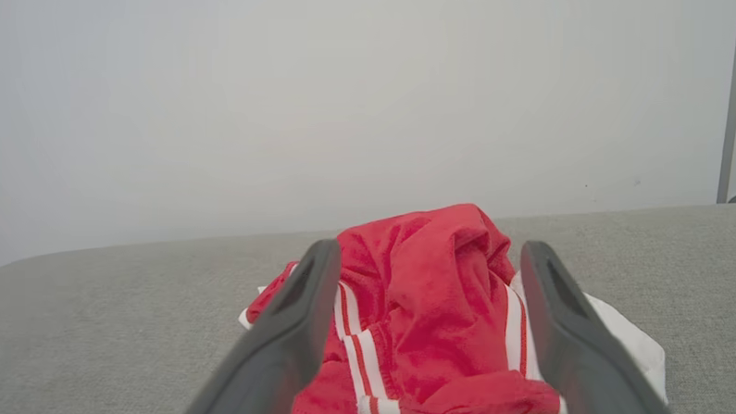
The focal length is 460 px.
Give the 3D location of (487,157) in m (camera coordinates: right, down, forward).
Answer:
(0.160, -0.065, 0.600)

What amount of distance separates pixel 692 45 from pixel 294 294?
0.572 m

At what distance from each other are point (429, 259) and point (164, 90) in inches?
22.57

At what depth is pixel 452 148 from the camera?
1.991 ft

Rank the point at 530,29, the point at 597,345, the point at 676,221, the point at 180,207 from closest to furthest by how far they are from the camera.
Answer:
the point at 597,345 < the point at 676,221 < the point at 530,29 < the point at 180,207

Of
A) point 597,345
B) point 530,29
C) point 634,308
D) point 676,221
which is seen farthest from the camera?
point 530,29

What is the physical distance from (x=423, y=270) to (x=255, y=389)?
17.0 centimetres

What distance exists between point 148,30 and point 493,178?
1.658 ft

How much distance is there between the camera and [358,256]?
1.054ft

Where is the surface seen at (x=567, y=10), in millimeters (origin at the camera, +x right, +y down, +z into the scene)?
(226, -224, 488)

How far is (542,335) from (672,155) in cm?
57.5

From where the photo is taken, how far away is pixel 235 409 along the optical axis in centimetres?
7.4

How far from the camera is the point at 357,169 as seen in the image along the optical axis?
65.9 cm

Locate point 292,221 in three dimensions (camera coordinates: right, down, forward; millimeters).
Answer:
(-113, 22, 726)

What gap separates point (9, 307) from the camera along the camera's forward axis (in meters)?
0.512

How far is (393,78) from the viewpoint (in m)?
0.580

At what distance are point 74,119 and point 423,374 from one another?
73.5 centimetres

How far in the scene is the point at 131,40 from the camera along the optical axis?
2.132 ft

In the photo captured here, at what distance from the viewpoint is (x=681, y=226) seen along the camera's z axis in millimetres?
368

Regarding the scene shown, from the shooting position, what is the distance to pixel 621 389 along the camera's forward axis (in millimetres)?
66

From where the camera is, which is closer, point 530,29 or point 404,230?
point 404,230

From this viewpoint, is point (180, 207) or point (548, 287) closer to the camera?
point (548, 287)

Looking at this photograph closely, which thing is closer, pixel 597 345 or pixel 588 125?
pixel 597 345
